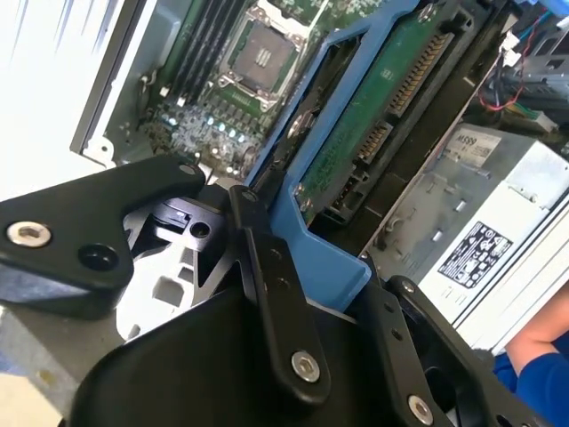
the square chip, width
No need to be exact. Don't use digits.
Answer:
Fifty-seven millimetres.
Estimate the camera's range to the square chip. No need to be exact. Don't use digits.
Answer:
Four hundred seven millimetres.
